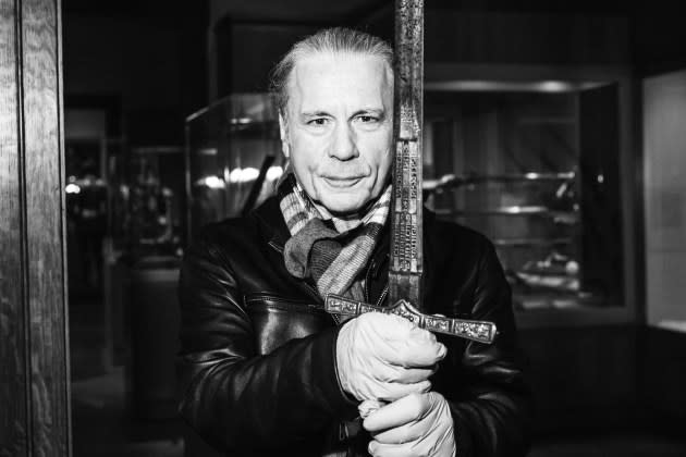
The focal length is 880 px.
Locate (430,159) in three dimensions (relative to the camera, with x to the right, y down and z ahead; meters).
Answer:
(0.49, -0.39, 4.96)

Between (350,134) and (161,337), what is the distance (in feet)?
11.7

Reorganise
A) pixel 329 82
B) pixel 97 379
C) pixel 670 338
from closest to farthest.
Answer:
pixel 329 82
pixel 670 338
pixel 97 379

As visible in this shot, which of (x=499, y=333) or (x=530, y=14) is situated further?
(x=530, y=14)

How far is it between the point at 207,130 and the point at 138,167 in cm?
100

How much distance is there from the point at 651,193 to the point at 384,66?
137 inches

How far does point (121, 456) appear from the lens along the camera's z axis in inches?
164

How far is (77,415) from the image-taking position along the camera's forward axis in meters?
4.74

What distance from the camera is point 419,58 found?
1247mm

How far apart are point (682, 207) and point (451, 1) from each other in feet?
5.29

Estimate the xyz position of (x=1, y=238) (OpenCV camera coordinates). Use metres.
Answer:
(-0.66, 0.02, 1.69)

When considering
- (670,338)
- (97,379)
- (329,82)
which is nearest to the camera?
(329,82)

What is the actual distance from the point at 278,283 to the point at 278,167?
2850 millimetres

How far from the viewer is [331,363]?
1.33 meters

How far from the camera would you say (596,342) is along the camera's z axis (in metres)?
4.66

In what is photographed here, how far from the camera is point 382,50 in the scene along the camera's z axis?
1579mm

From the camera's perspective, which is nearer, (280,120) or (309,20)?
(280,120)

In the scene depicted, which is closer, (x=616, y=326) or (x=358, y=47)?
(x=358, y=47)

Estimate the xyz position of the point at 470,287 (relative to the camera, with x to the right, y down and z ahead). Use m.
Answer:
(0.25, 0.11, 1.68)

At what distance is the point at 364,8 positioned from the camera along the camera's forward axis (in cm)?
475

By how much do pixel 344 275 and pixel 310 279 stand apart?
77 millimetres

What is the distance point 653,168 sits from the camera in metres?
4.67

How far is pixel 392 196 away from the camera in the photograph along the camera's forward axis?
4.22 ft
